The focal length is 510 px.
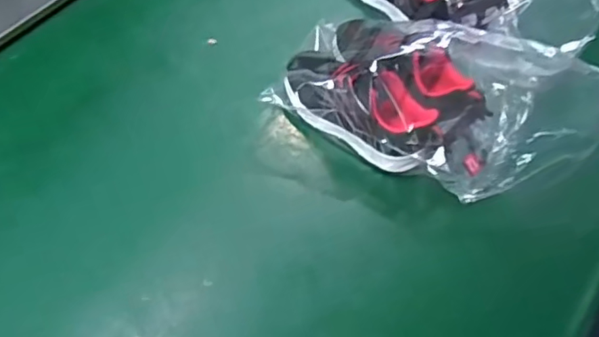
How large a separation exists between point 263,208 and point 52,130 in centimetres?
29.0

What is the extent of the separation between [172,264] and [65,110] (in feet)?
0.882

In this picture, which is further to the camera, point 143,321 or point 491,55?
point 491,55

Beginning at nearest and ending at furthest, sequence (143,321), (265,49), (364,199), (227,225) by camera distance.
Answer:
(143,321) → (227,225) → (364,199) → (265,49)

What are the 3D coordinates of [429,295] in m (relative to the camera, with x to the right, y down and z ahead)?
(0.137, 0.141, 0.587)

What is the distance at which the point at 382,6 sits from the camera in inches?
32.71

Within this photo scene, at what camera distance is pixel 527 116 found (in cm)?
71.6

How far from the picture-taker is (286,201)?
0.595 meters

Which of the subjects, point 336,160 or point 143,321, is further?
point 336,160

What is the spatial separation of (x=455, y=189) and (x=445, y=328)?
6.27 inches

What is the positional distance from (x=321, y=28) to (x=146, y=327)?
504mm

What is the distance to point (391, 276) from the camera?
0.584 meters

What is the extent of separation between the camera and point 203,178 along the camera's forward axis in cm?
60.6

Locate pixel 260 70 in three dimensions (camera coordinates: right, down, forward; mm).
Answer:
(-57, -134, 724)

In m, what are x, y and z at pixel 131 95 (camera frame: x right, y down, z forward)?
(-0.228, -0.101, 0.673)

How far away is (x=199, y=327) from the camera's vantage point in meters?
0.493

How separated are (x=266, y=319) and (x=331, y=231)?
12.9 cm

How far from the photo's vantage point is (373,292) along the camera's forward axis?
56.3 centimetres

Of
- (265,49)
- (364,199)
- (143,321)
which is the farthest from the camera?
(265,49)

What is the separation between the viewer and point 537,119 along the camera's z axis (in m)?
0.701

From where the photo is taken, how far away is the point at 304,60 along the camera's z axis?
2.223 ft

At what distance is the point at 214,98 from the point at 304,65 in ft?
0.402

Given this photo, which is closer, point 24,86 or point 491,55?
point 24,86
